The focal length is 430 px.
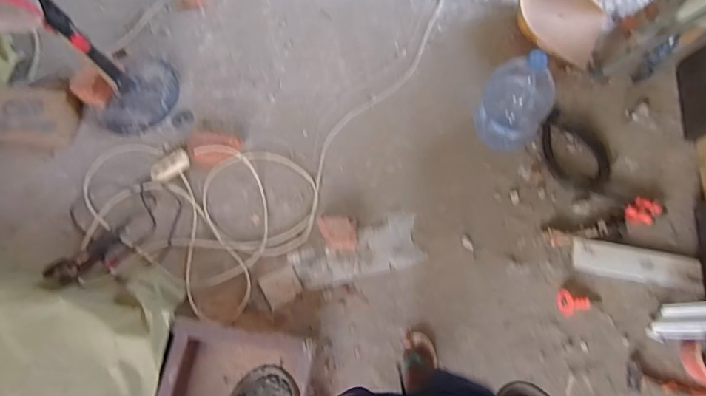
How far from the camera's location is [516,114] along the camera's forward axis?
1.52 metres

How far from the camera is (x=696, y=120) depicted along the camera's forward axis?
5.403 ft

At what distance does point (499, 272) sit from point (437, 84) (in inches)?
31.12

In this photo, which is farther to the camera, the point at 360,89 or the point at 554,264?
the point at 360,89

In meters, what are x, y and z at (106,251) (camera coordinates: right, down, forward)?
(-0.870, 0.190, 1.580)

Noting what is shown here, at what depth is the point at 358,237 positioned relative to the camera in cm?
159.6

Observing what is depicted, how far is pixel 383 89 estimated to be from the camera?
181.2 cm

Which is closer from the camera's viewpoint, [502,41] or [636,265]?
[636,265]

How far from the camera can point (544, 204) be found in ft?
5.37

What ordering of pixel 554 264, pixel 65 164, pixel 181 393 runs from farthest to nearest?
pixel 65 164 > pixel 554 264 > pixel 181 393

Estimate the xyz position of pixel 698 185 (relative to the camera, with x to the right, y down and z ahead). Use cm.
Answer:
(133.4, -5.0, 160.5)

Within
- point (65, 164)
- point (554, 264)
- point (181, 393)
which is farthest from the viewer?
point (65, 164)

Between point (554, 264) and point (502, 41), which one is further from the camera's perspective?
point (502, 41)

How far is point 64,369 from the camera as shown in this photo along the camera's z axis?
1.30 meters

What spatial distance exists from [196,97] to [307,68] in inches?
18.59

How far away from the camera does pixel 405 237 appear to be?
1618 mm

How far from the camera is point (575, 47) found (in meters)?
1.80

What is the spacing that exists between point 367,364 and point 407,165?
0.74m

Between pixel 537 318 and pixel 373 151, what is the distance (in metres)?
0.86

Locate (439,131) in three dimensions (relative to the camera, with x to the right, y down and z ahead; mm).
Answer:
(345, -264, 1703)

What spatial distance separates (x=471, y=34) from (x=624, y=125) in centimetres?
73.8

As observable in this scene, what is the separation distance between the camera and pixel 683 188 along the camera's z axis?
63.58 inches

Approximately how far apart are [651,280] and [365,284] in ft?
3.32
